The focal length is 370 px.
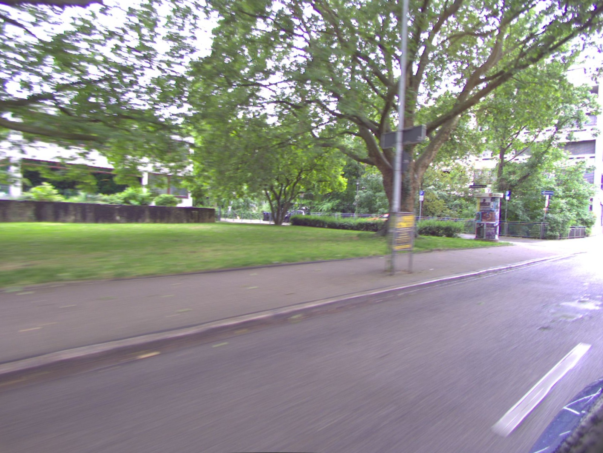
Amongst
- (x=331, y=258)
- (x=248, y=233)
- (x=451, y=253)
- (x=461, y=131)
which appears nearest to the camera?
(x=331, y=258)

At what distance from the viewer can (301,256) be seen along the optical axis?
1066 cm

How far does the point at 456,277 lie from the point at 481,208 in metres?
14.3

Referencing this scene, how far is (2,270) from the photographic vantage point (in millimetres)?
6180

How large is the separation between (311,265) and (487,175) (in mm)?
36590

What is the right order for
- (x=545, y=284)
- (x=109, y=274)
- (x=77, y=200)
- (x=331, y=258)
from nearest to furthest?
(x=109, y=274)
(x=545, y=284)
(x=331, y=258)
(x=77, y=200)

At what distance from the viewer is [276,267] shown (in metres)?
9.37

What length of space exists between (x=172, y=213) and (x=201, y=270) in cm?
2165

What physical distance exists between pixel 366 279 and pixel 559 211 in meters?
28.5

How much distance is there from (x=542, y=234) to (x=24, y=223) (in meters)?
34.1

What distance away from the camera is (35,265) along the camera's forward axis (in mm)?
6932

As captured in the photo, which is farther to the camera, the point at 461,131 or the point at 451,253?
the point at 461,131

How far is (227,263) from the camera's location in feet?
28.8

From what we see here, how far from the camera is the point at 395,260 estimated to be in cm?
1183

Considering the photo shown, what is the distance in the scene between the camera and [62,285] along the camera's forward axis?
6.03 meters

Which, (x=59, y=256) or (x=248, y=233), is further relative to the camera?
(x=248, y=233)

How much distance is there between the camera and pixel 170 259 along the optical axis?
8.65 metres

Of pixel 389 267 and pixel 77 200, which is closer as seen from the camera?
pixel 389 267

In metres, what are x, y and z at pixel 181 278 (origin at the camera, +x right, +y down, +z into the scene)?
(-2.41, 0.99, 7.34)

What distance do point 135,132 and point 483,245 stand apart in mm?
16619

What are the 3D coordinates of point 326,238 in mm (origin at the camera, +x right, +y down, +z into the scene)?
(1117, 519, 17072)

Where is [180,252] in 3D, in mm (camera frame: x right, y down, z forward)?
(-3329, 681, 10043)

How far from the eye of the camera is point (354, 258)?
11.6 m
